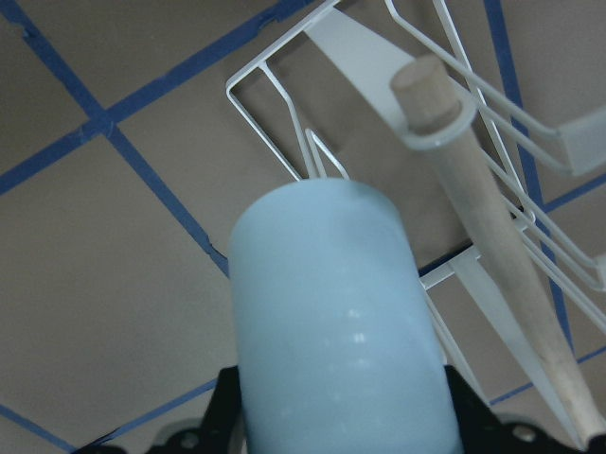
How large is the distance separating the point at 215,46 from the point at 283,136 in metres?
0.067

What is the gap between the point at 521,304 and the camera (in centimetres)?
15.2

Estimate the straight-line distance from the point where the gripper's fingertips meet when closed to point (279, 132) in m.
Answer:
0.174

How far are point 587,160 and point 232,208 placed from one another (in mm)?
218

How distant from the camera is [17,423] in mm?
383

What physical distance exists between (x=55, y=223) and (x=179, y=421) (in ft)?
0.775

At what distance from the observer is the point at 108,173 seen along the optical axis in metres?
0.278

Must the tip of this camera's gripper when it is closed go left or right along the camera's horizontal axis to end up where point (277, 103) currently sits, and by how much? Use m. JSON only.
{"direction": "left", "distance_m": 0.030}

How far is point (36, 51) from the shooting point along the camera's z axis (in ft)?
0.767

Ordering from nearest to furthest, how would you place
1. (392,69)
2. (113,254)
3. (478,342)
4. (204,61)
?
1. (392,69)
2. (204,61)
3. (113,254)
4. (478,342)

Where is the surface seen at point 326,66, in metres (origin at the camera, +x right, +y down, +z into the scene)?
(0.011, -0.096, 0.266)

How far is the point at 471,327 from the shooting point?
16.71 inches

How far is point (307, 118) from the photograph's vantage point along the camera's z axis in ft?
0.922

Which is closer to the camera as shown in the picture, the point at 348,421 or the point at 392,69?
the point at 348,421

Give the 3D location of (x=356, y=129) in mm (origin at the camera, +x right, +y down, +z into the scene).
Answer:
(32, -63, 292)

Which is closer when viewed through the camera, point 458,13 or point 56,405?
point 458,13

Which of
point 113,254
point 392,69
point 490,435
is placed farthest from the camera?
point 113,254

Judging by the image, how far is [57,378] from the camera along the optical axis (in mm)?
363

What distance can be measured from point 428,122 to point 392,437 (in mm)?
81

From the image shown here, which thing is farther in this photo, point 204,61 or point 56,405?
point 56,405

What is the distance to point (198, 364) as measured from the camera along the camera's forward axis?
1.263 feet

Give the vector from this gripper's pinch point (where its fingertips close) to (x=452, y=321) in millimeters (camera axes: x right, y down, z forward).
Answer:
(125, 32, 254)

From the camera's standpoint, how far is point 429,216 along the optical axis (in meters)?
0.343

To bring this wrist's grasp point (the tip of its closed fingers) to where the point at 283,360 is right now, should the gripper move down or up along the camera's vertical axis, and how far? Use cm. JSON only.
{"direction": "up", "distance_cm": 2.1}

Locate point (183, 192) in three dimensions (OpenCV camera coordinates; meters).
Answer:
(-0.084, -0.021, 0.294)

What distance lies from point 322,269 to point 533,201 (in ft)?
0.927

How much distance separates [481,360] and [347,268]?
0.385 metres
